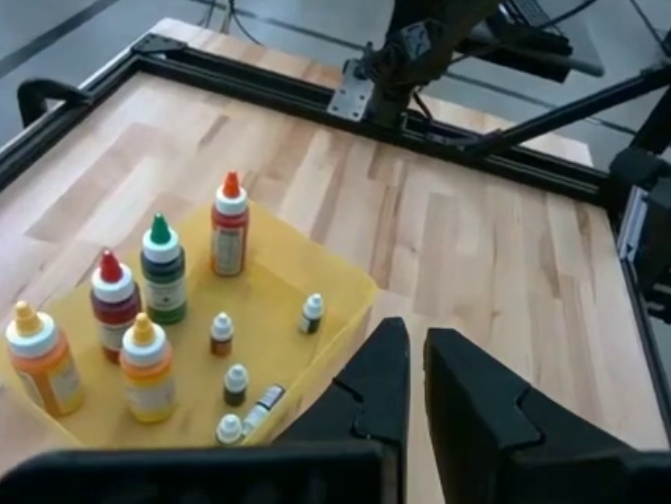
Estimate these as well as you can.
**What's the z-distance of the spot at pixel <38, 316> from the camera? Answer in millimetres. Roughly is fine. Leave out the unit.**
347

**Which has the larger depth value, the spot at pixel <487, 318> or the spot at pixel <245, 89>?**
spot at pixel <245, 89>

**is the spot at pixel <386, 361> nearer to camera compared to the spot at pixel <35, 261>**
yes

